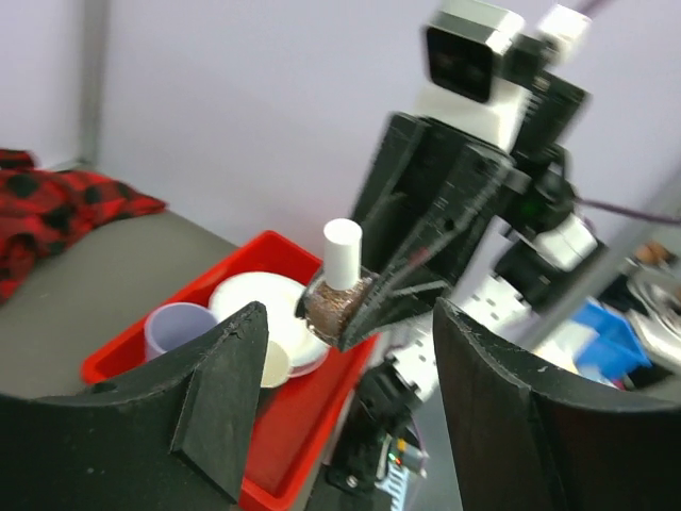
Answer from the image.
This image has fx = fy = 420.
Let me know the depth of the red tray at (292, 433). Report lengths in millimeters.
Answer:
593
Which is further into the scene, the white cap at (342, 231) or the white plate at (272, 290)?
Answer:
white plate
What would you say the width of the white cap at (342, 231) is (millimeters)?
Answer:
15
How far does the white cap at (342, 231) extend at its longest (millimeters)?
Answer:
33
